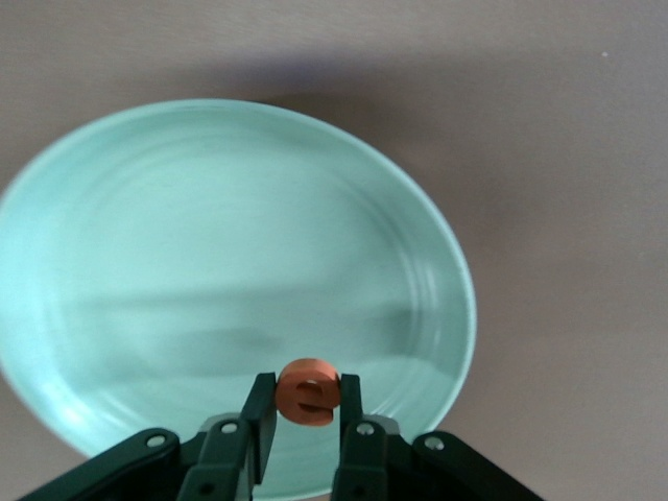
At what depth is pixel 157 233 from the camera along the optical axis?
6.66 inches

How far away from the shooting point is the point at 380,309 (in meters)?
0.185

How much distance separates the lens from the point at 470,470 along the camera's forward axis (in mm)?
99

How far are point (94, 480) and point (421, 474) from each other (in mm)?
80

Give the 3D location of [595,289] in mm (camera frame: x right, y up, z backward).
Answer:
(121, -18, -187)

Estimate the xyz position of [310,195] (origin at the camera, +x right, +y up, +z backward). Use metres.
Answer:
(-0.010, 0.023, -0.162)

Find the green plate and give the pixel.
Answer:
(157,240)

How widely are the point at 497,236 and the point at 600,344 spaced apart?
8.6 cm

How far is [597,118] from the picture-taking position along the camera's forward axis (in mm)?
154

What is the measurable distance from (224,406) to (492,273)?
0.149m

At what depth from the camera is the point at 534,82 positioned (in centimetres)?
14.9

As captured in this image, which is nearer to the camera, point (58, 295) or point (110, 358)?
point (58, 295)

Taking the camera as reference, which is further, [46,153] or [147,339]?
[147,339]

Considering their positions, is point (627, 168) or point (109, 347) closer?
point (627, 168)

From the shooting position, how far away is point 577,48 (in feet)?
0.473

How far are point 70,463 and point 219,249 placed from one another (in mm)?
174

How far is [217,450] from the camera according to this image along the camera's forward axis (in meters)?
0.108

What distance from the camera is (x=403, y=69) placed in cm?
14.7
